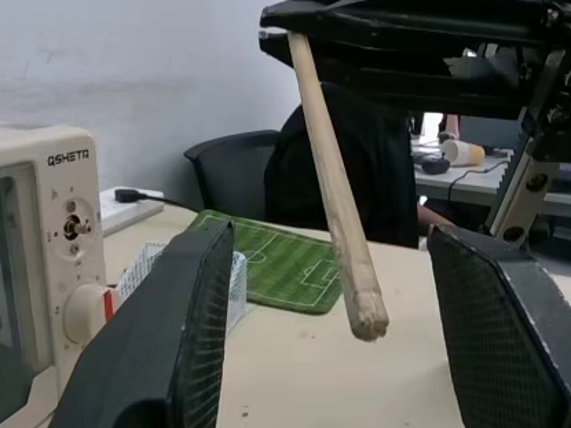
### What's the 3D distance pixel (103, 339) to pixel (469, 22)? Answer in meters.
~0.117 meters

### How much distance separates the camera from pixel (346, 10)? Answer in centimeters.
~13.2 centimeters

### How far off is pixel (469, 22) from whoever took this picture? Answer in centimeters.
~13.6 centimeters

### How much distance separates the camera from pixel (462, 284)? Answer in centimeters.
~8.6 centimeters

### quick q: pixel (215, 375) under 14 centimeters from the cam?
yes

